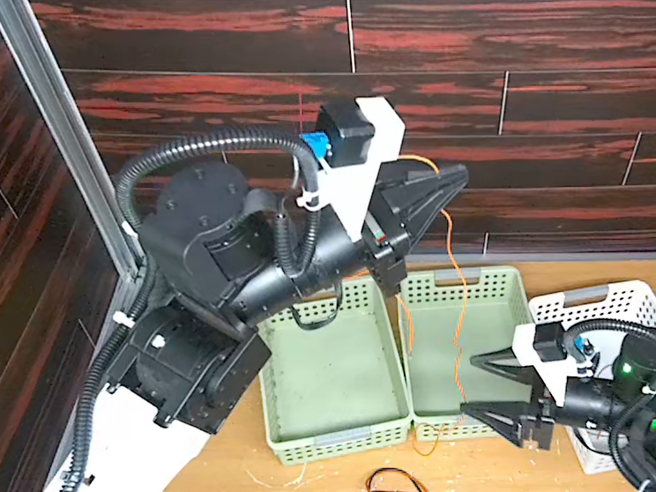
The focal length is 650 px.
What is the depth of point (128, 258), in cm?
123.5
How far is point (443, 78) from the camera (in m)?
0.947
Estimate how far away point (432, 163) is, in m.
0.473
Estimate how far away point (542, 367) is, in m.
0.637
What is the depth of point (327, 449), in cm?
94.3
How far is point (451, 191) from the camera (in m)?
0.496
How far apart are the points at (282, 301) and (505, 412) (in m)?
0.298
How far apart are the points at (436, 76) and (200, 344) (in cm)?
66.1
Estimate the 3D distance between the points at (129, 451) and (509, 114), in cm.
78.4
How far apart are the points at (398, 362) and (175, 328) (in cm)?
55.9
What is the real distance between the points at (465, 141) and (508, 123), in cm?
7.1
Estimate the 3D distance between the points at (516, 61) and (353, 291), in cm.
44.0
